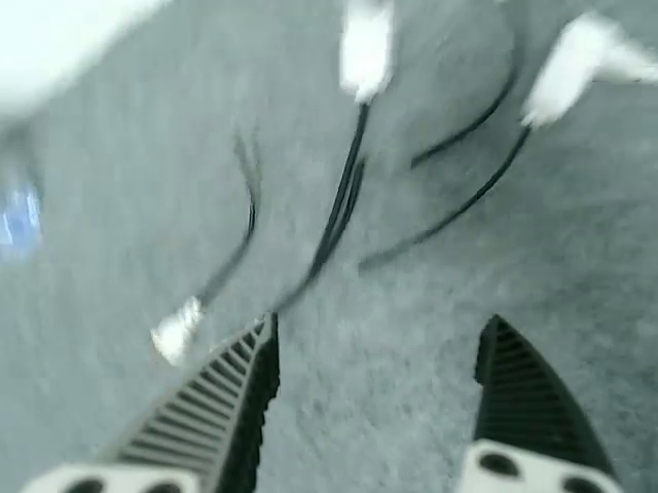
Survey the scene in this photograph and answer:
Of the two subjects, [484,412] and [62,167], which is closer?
[484,412]

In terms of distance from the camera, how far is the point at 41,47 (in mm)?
366

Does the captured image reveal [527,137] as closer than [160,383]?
Yes

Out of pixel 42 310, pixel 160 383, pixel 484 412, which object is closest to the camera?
pixel 484 412

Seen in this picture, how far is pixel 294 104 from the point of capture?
0.321 meters

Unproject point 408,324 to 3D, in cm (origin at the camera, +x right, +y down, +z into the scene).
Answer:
(4.8, 4.4, 27.2)

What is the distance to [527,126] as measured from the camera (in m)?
0.272

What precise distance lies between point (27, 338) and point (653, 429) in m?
0.410

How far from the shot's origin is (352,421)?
0.272 m

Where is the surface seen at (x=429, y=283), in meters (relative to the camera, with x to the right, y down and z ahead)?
(0.060, 0.021, 0.272)

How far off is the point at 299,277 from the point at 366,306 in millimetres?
47

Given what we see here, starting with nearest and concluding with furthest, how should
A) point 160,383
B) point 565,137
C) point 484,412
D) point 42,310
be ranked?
point 484,412 < point 565,137 < point 160,383 < point 42,310

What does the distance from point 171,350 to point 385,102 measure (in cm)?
21.6

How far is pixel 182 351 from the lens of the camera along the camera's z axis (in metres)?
0.311

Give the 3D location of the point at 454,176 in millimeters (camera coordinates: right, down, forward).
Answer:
(77, -43, 280)

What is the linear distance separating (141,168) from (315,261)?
15.7cm

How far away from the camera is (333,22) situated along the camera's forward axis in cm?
32.3

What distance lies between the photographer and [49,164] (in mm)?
375

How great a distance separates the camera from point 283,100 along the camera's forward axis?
0.324 m

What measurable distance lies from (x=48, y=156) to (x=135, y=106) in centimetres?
8.6

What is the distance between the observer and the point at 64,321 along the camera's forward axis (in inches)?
13.51

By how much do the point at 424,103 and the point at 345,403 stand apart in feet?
0.627
